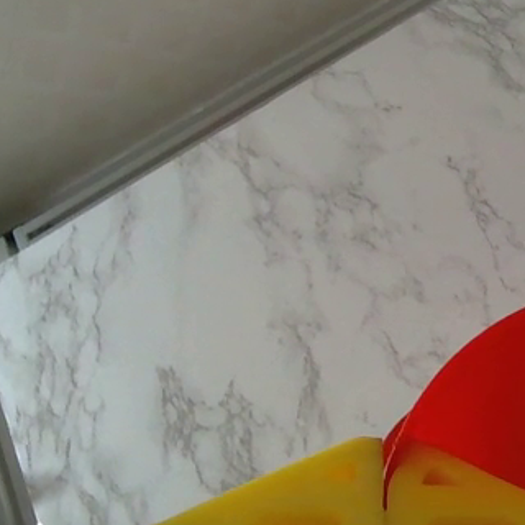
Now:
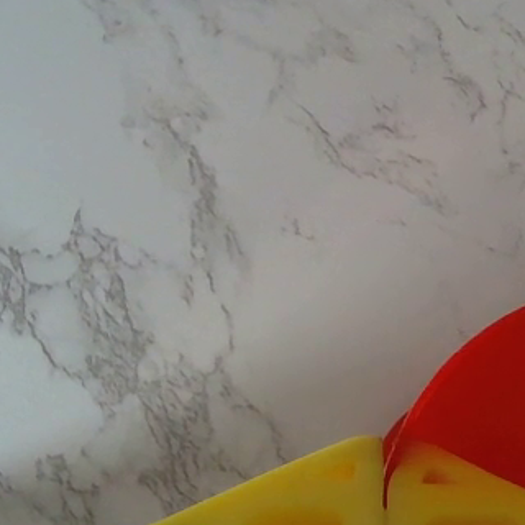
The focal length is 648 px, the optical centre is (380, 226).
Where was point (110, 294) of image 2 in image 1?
[242, 441]
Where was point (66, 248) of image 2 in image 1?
[221, 404]
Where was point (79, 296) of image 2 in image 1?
[223, 438]
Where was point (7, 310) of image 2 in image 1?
[180, 439]
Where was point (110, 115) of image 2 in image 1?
[261, 318]
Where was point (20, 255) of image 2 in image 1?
[193, 404]
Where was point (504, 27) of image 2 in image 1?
out of view
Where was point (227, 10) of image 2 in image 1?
[345, 254]
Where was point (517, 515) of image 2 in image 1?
on the gripper
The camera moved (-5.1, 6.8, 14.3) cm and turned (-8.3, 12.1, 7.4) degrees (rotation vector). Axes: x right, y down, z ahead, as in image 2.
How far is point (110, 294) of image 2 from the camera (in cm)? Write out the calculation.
Same point in image 1: (242, 441)
Lens distortion: small
With the camera's turn undone = (242, 441) rotated by (8.3, -12.1, -7.4) degrees = (123, 376)
Parallax in y = 376 - 294 = 82 px
Pixels from centre = 376 - 226 = 150 px
Depth = (focal length * move down - pixels from centre * move ahead) / parallax = (648 * 6.8 - 150 * 14.3) / 82 = (4406.4 - 2145) / 82 = 2261.4 / 82 = 27.6 cm
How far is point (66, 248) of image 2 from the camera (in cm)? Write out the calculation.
Same point in image 1: (221, 404)
Lens distortion: small
With the camera's turn undone = (221, 404) rotated by (8.3, -12.1, -7.4) degrees = (94, 344)
Parallax in y = 344 - 248 = 96 px
Pixels from centre = 344 - 226 = 118 px
Depth = (focal length * move down - pixels from centre * move ahead) / parallax = (648 * 6.8 - 118 * 14.3) / 96 = (4406.4 - 1687.4) / 96 = 2719 / 96 = 28.3 cm
